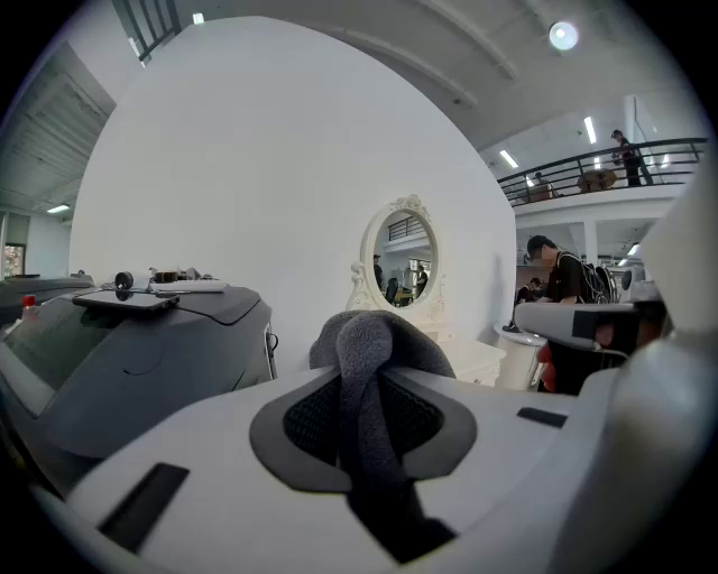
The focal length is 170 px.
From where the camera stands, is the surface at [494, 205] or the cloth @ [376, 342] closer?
The cloth @ [376, 342]
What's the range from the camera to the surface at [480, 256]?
121.8 cm
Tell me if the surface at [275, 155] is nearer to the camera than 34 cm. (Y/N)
N
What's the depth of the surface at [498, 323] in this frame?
141.7 cm
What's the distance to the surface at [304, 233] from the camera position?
72.6 cm
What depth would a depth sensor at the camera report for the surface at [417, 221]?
97.9 cm
